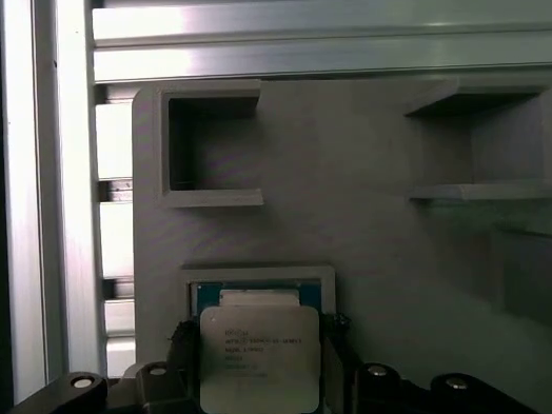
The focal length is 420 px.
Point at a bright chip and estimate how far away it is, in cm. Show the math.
Position in the image: (260, 350)
Edge pixels: (201, 360), (319, 360)
Size in the image = 319 - 201 = 118 px
True size: about 4.1 cm
Distance = focal length * true size / size in the image = 420 * 4.1 / 118 = 14.6 cm
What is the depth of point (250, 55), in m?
0.173
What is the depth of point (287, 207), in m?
0.165
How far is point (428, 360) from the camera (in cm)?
16.4
